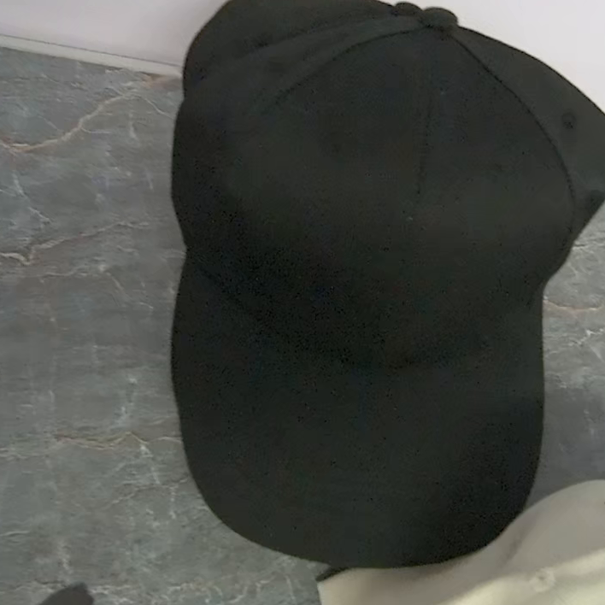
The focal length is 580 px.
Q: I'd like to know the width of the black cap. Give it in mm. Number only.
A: 186
